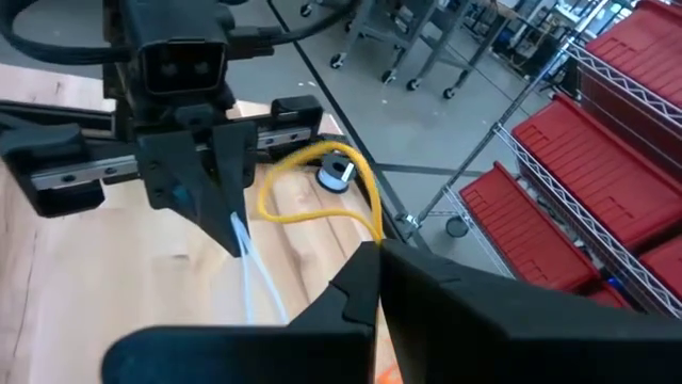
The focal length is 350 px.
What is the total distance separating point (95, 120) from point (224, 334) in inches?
22.28

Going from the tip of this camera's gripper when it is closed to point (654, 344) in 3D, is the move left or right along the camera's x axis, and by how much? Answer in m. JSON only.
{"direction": "right", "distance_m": 0.021}

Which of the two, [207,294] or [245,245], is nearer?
[245,245]

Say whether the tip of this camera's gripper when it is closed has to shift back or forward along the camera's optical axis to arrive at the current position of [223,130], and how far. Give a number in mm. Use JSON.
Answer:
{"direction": "forward", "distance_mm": 104}

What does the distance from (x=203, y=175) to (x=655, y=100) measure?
1.18m

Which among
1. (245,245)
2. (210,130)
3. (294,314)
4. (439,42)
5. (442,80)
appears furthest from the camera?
(442,80)

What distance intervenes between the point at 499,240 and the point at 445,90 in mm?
2776

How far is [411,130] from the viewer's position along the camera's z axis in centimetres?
276.7

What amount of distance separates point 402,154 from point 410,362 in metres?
2.39

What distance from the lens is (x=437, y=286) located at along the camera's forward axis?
0.06 metres

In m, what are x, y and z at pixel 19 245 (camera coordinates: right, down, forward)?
(-0.325, 0.053, 0.345)

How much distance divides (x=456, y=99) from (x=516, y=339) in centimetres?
410.8

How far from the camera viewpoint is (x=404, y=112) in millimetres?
2951

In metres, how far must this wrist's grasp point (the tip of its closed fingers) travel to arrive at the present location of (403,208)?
1.87

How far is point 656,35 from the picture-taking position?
978mm

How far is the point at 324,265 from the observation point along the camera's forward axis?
0.49 m

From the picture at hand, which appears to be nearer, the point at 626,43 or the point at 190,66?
the point at 190,66

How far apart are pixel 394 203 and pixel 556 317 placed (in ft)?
6.34

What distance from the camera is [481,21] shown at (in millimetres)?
4178

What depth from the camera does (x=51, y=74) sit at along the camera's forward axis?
525 mm

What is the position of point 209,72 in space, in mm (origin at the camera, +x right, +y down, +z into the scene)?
(-80, -73, 207)

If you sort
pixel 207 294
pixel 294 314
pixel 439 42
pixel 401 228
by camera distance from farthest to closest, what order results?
pixel 439 42 > pixel 401 228 > pixel 294 314 > pixel 207 294

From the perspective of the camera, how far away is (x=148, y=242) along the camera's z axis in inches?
15.89

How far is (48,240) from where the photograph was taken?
0.36 meters

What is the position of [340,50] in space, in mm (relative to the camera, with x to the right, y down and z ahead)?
(-19, -1288, 3109)

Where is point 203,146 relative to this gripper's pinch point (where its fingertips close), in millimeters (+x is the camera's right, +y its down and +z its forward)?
(-100, -48, 111)

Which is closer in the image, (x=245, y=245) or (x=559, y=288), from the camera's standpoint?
(x=245, y=245)
